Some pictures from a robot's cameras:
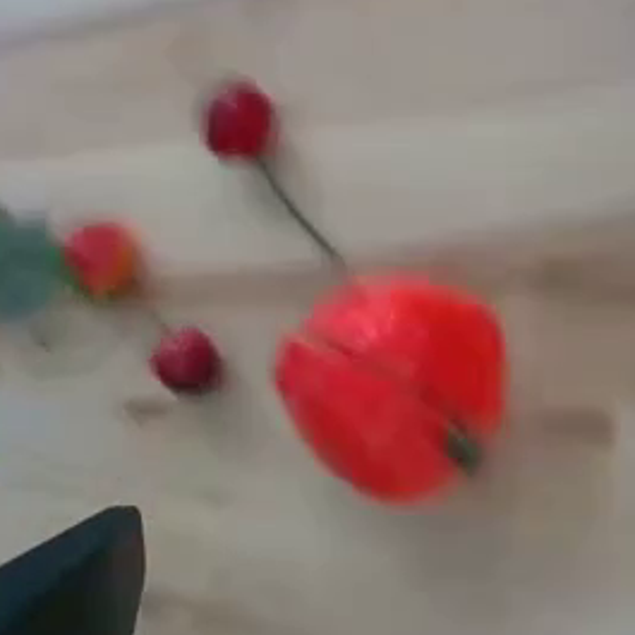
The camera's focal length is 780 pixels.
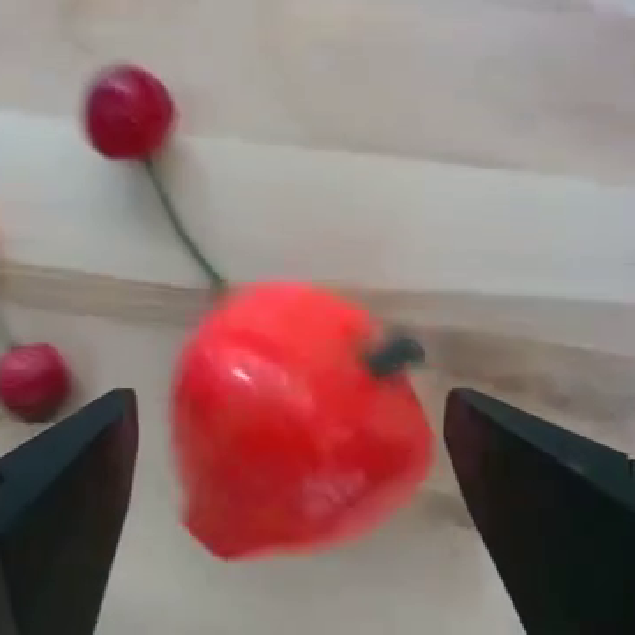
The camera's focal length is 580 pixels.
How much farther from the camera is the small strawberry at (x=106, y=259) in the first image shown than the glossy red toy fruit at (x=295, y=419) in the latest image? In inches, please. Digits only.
5.8

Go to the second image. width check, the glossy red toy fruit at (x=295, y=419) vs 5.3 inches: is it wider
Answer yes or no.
No

